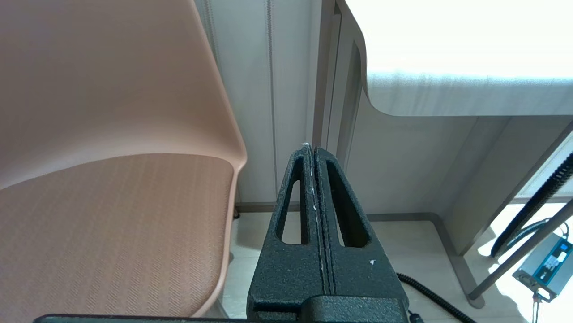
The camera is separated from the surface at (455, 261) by 0.92 metres.
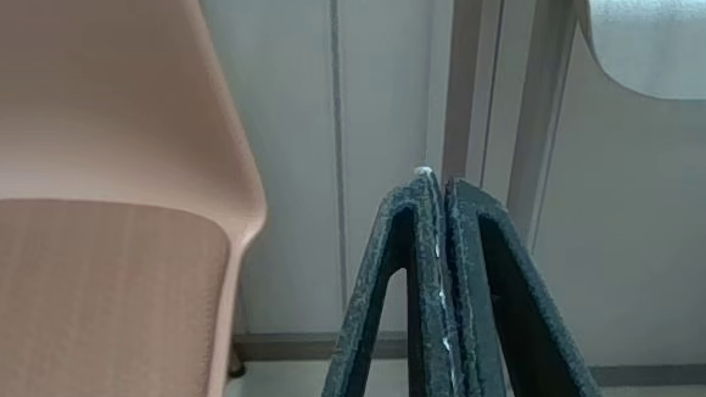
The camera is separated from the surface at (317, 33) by 0.75 metres.
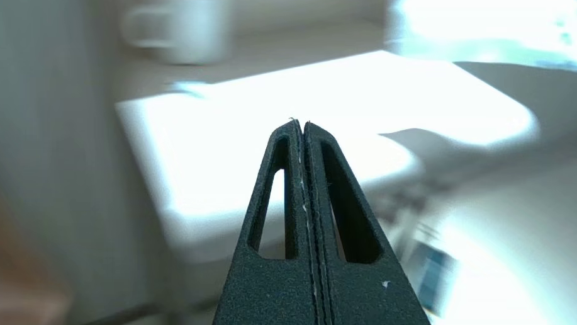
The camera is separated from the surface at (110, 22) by 0.56 metres.
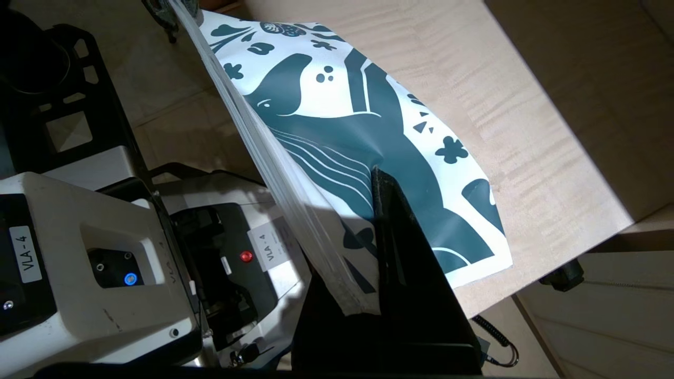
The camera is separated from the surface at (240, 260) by 0.77 metres.
